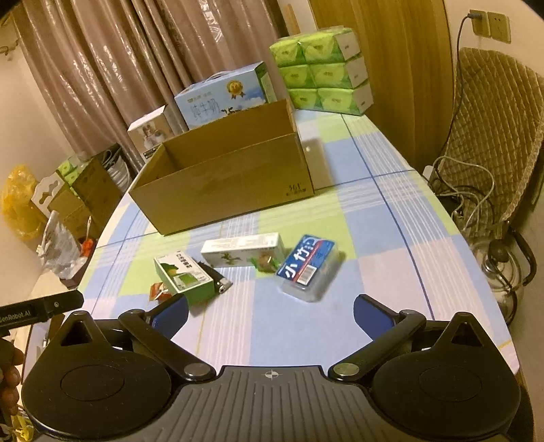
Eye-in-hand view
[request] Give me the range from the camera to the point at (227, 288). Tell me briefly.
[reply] About 36.4 centimeters.
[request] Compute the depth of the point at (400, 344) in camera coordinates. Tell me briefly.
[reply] 6.6 centimeters or so.
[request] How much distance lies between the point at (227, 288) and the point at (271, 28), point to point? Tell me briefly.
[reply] About 149.5 centimeters apart.
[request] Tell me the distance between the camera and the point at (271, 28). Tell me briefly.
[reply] 112.4 centimeters from the camera.
